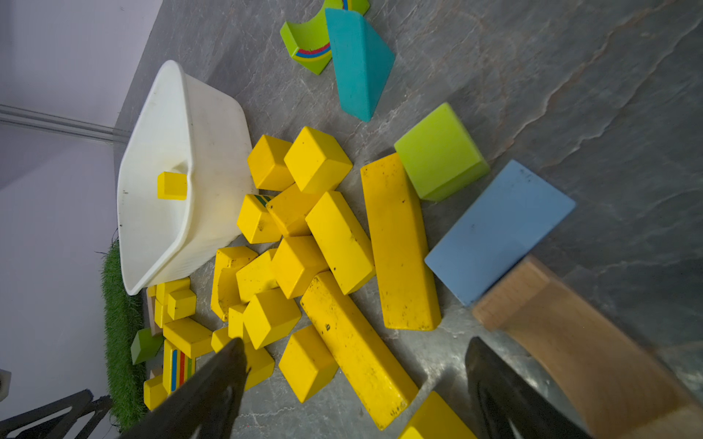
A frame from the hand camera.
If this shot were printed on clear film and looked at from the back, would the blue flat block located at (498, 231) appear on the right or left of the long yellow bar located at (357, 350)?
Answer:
Left
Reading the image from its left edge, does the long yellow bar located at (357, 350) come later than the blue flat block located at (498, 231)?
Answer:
No
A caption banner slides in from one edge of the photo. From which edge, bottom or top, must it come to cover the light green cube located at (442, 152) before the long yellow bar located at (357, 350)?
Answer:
Top
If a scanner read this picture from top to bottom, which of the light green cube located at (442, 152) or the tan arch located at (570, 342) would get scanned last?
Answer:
The tan arch
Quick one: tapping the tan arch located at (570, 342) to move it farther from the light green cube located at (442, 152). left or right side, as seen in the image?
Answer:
Left
